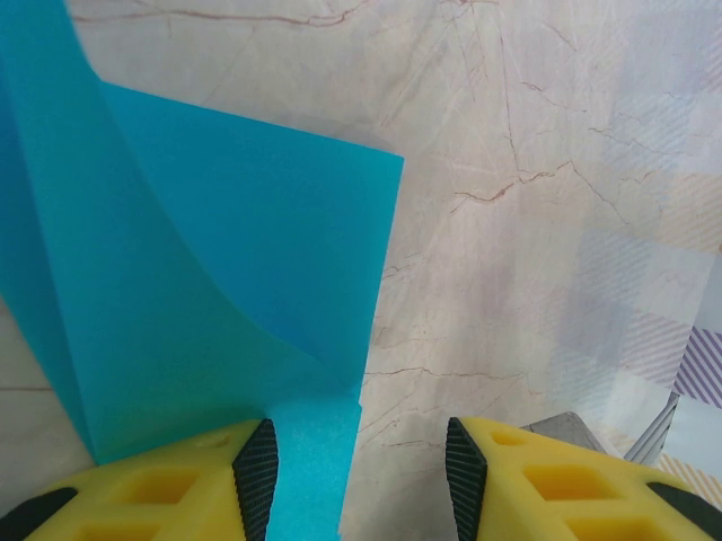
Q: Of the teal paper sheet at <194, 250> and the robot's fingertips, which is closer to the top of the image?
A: the teal paper sheet at <194, 250>
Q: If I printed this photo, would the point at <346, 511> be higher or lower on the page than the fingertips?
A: lower
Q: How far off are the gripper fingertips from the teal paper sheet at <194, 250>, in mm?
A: 52 millimeters
